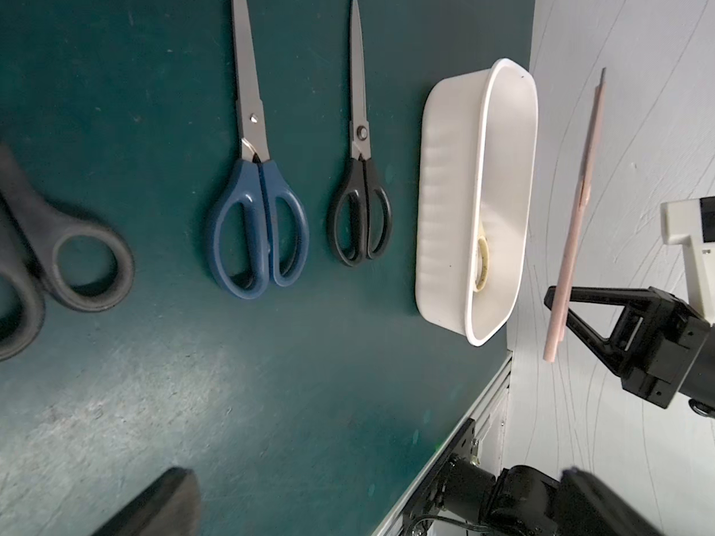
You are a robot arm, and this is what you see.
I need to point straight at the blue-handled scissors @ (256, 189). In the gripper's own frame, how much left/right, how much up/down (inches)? Left by 2.6 inches and up by 1.3 inches.
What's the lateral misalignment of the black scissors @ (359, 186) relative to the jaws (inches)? Left by 0.5 inches.
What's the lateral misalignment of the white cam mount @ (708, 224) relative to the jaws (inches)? Right by 9.3 inches.
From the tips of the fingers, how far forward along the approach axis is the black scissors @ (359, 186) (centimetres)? 21.3 centimetres.
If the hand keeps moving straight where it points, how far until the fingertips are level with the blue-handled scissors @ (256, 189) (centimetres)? 14.1 centimetres.
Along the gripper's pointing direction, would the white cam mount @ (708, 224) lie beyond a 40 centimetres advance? No.
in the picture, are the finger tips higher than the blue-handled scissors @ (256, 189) No.
